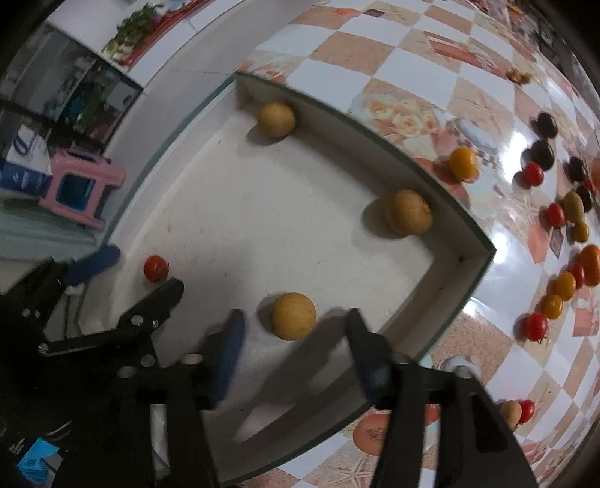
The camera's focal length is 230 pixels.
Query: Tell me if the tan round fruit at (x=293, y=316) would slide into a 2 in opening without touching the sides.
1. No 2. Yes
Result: 2
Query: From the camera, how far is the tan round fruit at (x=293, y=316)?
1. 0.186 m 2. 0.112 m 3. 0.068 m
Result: 2
